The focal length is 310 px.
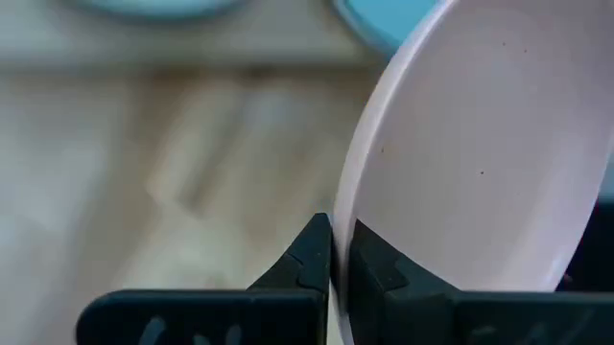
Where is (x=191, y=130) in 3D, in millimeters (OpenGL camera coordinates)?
(-98, 37, -258)

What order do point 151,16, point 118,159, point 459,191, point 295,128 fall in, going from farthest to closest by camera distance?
point 295,128
point 118,159
point 151,16
point 459,191

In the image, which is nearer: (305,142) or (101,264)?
(101,264)

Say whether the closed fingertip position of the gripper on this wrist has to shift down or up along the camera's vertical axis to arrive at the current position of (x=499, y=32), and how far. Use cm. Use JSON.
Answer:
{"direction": "up", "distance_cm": 7.3}

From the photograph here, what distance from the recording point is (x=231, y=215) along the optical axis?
27.0cm

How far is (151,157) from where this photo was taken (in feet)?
0.808

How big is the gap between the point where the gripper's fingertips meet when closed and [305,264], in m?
0.042

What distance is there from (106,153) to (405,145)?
227 millimetres

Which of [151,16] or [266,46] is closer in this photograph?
[151,16]

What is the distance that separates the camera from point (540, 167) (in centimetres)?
16.1

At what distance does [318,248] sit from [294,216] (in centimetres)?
21.7

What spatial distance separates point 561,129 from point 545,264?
75mm

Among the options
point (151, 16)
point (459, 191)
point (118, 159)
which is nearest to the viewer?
point (459, 191)

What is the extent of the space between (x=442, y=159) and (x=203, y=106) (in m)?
0.205

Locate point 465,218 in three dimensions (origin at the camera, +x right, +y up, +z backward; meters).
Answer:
(0.072, -0.020, -0.142)

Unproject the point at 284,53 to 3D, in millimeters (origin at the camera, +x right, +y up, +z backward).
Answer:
(-20, 98, -249)

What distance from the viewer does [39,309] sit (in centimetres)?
21.8

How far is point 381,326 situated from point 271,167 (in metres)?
0.231

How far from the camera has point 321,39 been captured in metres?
0.257

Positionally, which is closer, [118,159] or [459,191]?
[459,191]

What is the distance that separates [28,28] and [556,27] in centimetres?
27.5

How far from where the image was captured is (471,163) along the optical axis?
134mm

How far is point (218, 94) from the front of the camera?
266 mm

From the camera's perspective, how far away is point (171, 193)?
25.2 cm

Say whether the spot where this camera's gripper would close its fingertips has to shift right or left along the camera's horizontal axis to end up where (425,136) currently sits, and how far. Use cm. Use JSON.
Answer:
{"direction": "right", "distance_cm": 3.2}

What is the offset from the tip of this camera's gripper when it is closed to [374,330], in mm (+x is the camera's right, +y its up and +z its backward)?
(4, -14, 45)

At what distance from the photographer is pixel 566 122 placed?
6.22 inches
